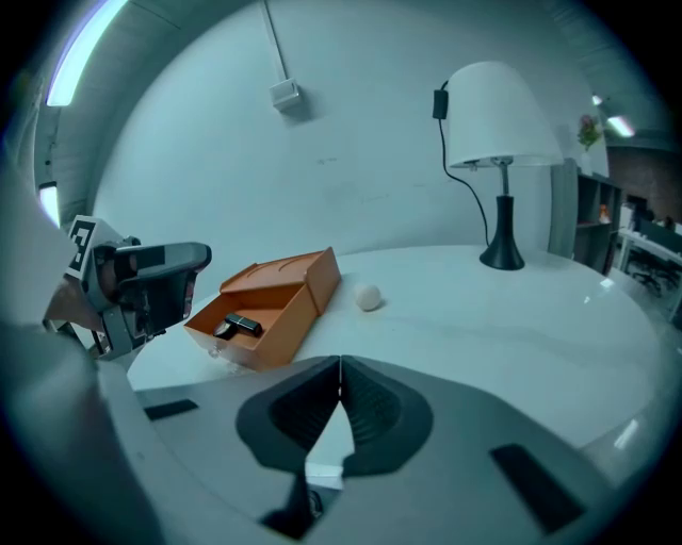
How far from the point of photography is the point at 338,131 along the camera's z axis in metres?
0.399

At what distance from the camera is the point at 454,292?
23.0 centimetres

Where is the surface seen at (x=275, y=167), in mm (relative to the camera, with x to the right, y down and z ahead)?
(-226, -358, 458)

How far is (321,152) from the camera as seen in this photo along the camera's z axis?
43.1 cm

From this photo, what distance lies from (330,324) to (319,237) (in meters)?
0.370

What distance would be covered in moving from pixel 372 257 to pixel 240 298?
36.6 cm

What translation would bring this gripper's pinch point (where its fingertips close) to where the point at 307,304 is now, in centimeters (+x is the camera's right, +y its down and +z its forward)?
(-4.7, -0.6, 13.3)

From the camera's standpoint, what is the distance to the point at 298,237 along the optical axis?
551 mm

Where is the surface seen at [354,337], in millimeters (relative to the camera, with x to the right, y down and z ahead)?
(15, 85, 205)

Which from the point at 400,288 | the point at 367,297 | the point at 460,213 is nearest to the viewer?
the point at 367,297

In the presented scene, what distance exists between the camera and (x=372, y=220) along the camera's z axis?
0.505m

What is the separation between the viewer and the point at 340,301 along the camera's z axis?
0.294m

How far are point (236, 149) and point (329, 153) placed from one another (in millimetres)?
355

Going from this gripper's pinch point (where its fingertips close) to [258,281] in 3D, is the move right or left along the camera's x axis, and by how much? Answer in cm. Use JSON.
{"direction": "left", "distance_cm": 16.5}

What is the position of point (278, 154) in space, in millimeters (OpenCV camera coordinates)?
(-213, -395, 439)

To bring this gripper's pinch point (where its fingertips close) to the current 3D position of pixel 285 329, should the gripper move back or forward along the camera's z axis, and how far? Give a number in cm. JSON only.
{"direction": "forward", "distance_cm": 8.3}

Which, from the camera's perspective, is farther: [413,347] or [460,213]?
[460,213]

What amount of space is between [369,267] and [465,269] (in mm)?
219

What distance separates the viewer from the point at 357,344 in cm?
19.4

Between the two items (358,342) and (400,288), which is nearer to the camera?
(358,342)

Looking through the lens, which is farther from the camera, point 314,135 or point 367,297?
point 314,135

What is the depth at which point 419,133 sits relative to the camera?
37.5 centimetres

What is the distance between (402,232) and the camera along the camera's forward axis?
0.510 m

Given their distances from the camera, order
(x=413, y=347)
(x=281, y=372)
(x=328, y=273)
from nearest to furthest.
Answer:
1. (x=281, y=372)
2. (x=413, y=347)
3. (x=328, y=273)

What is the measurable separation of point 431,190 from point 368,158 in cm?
22.3

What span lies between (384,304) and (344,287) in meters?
0.108

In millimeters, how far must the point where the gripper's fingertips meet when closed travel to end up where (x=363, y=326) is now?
122
